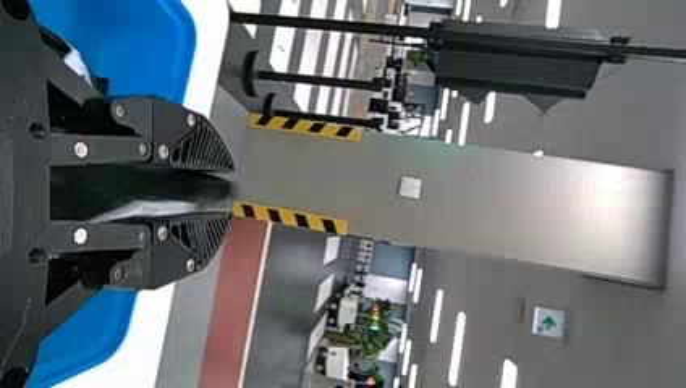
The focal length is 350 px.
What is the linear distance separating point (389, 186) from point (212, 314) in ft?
4.94

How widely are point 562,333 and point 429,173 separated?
189.8 cm

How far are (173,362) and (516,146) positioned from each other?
4619mm

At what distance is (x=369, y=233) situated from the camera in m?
2.21

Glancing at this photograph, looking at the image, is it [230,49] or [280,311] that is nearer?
[230,49]

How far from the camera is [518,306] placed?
3.85 metres

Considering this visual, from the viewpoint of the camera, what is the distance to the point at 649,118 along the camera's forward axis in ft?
7.66

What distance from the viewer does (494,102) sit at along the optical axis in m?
6.16

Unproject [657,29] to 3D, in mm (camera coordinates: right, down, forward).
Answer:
(2194, -1140, 2429)

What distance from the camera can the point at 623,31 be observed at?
280.3cm

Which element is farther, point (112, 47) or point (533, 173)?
point (533, 173)

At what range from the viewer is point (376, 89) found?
233.3cm

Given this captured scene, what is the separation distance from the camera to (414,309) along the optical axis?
11.59 metres

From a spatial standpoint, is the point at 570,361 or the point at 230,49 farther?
the point at 570,361

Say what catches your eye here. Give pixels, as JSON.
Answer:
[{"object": "black packet", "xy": [141, 194]}]

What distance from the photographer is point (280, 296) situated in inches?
160.83

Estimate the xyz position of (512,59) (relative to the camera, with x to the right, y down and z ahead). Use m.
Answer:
(0.767, -0.610, 1.583)

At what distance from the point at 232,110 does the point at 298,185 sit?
0.62 metres
